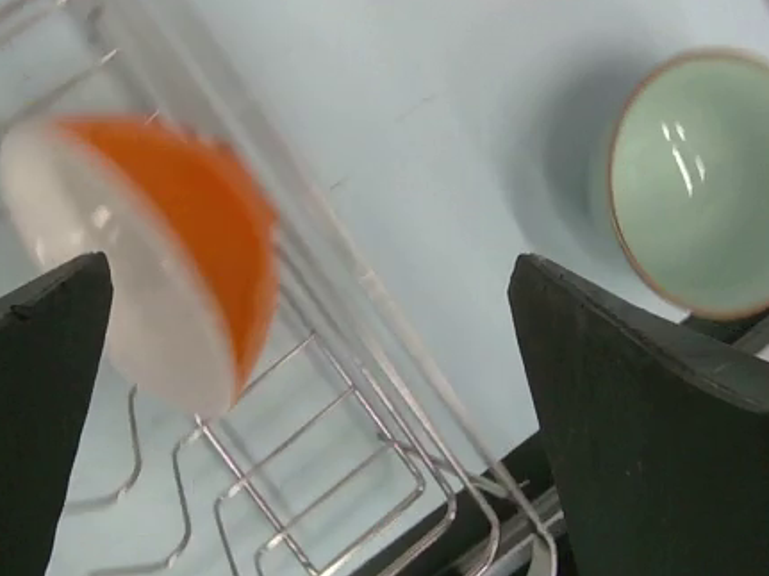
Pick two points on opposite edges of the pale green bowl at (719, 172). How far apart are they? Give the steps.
Actual size: about 12.0 cm
Edges: (719, 50), (719, 318)
Apparent size = 318 - 50 = 268 px
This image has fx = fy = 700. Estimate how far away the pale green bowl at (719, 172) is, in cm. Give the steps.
Depth = focal length * actual size / apparent size = 700 * 12.0 / 268 = 31.3 cm
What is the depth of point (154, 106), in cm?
32.5
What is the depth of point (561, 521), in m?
0.36
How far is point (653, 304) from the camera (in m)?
0.37
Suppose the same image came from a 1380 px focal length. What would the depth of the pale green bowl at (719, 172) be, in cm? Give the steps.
Depth = focal length * actual size / apparent size = 1380 * 12.0 / 268 = 61.8 cm
